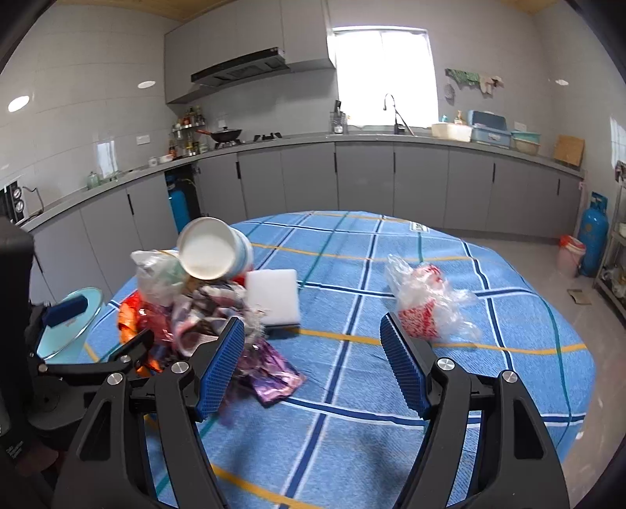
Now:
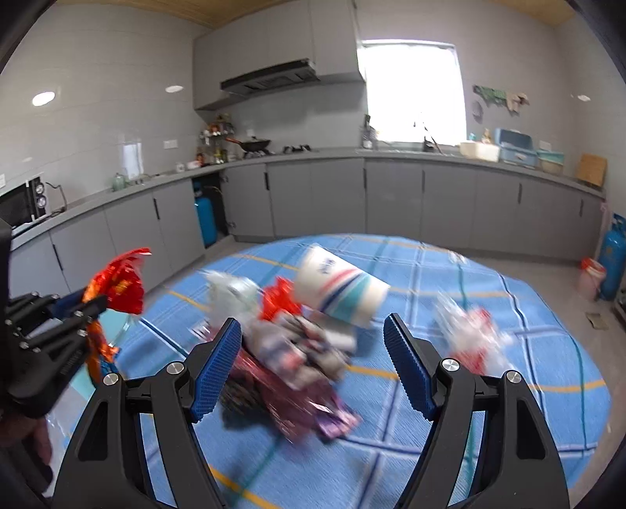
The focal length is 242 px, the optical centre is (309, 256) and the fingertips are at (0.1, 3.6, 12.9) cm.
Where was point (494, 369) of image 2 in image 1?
[447, 326]
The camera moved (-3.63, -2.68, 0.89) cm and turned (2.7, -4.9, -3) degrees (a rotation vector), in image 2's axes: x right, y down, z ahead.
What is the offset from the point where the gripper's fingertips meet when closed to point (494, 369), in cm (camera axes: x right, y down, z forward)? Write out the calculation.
Match in image 1: (447, 326)
Lens distortion: too large to triangulate
Depth by eye ≈ 14.2 cm
Right of the camera ≈ 15.6 cm
Down from the camera ≈ 9.5 cm
From the fingertips = (right, down, depth) - fingertips = (15.6, 9.5, 14.2) - (0.1, 3.6, 12.9) = (15.5, 5.9, 1.3) cm
Would closing now pinch that exact spot? no
